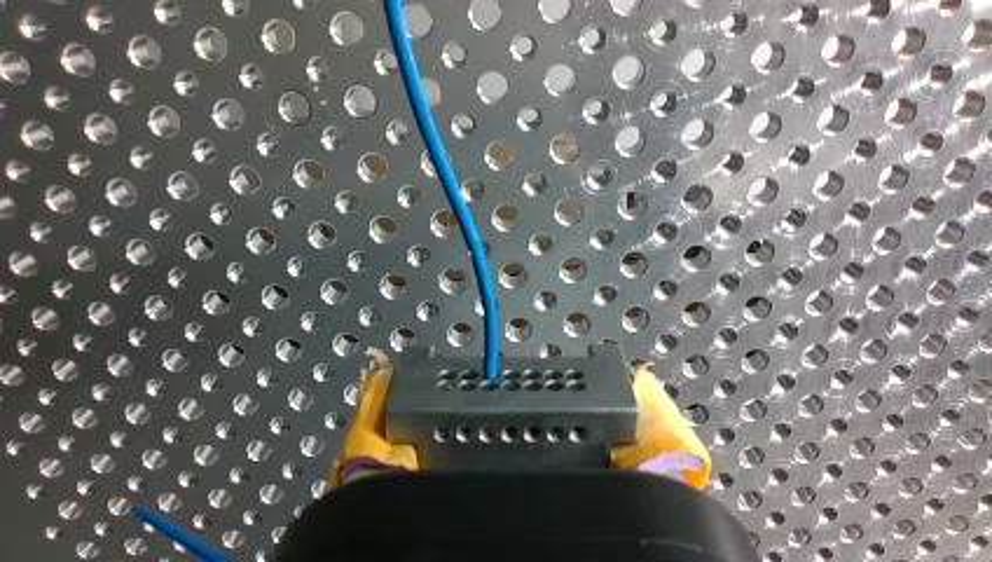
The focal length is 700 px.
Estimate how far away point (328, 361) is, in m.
0.25
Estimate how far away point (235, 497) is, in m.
0.27
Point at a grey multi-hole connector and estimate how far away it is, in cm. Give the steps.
Position in the image: (541, 417)
Opposite edges: (386, 409), (634, 406)
Size in the image = sqrt((634 - 386)**2 + (409 - 406)**2) = 248 px
Actual size ~ 4.3 cm
Depth = focal length * actual size / size in the image = 700 * 4.3 / 248 = 12.1 cm
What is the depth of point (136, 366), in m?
0.25
